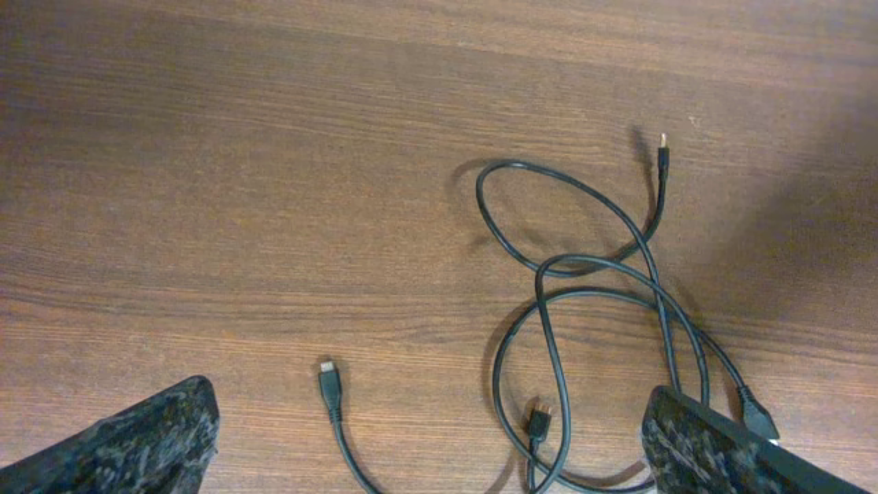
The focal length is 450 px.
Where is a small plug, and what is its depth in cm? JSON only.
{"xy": [541, 413], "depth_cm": 34.9}
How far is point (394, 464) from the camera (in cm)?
33.3
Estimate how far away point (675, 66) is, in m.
0.45
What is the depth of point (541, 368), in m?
0.36
